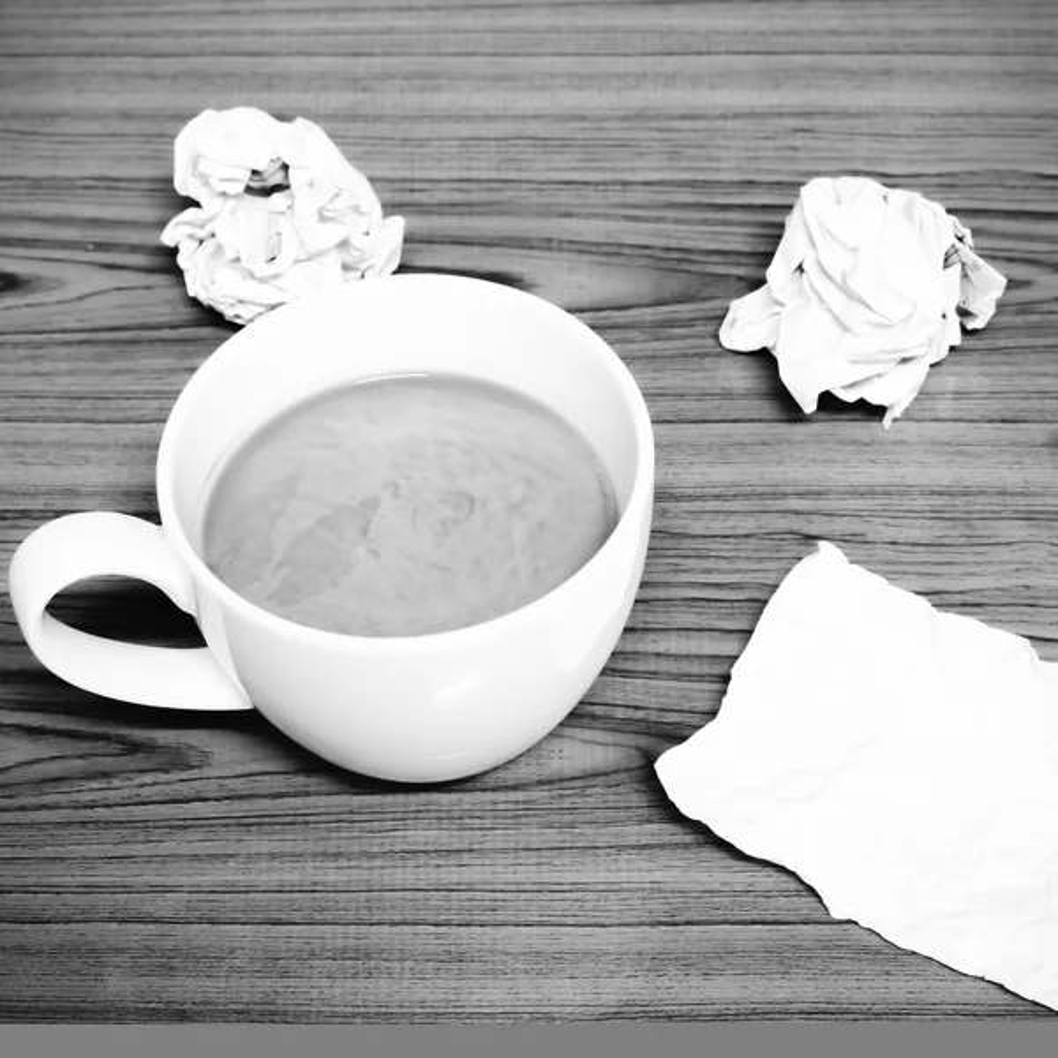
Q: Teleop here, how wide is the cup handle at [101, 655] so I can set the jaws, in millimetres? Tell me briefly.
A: The width of the cup handle at [101, 655] is 33 mm.
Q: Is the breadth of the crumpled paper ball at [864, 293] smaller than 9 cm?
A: yes
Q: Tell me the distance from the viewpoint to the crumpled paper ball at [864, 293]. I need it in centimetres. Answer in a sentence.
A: Relative to the camera, the crumpled paper ball at [864, 293] sits at a depth of 55.0 cm.
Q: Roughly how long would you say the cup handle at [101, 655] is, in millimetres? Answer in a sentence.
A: Judging from the image, the cup handle at [101, 655] is about 49 mm long.
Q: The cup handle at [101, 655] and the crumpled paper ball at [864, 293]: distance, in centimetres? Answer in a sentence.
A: The distance from the cup handle at [101, 655] to the crumpled paper ball at [864, 293] is 19.4 cm.
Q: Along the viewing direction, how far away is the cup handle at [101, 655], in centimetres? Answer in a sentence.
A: The cup handle at [101, 655] has a depth from the camera of 48.4 cm.
